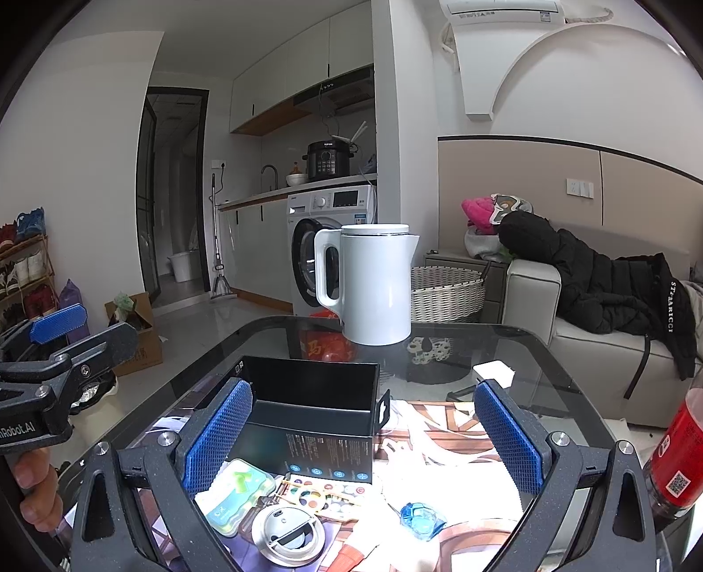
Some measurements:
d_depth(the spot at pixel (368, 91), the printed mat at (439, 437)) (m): 1.28
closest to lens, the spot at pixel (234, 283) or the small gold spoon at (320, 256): no small gold spoon in view
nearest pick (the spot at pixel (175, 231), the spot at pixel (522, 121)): spot at pixel (522, 121)
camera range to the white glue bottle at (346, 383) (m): no white glue bottle visible
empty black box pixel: (315, 415)
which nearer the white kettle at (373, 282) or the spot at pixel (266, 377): spot at pixel (266, 377)
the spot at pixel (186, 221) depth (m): 3.36
